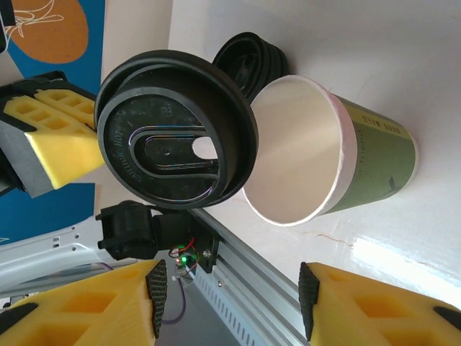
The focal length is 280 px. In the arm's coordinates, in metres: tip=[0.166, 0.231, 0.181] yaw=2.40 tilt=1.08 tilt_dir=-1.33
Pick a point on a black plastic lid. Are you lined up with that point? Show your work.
Black plastic lid: pixel (250, 60)
Spot straight below the gripper: (448, 231)
Gap right in the picture ≈ -0.164 m
Gap up in the picture ≈ 0.167 m
Picture right, in the arm's axes = (cos(yaw), sin(yaw)) = (cos(2.40), sin(2.40)) = (-0.737, 0.675)
Picture up, in the arm's axes = (-sin(yaw), cos(yaw)) = (-0.675, -0.737)
Move = gap right · picture right + gap up · picture up = -0.164 · (-0.737, 0.675) + 0.167 · (-0.675, -0.737) = (0.008, -0.234) m
New position = tip + move = (0.166, 0.231) + (0.008, -0.234) = (0.174, -0.003) m
Distance to move = √(0.008² + (-0.234)²) = 0.234 m
Lined up (within 0.02 m)? 0.234 ≥ 0.02, so no
